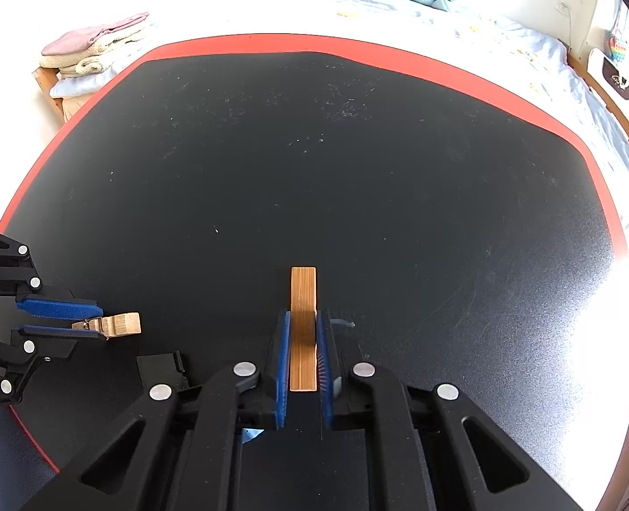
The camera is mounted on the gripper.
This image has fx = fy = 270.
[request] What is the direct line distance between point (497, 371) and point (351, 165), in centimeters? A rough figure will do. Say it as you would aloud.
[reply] Fifteen centimetres.
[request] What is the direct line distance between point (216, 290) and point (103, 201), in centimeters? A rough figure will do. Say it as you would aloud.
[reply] Thirteen centimetres.
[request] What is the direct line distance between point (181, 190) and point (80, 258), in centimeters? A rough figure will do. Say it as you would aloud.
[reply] Nine centimetres.
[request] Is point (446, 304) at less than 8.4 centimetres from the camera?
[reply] No.
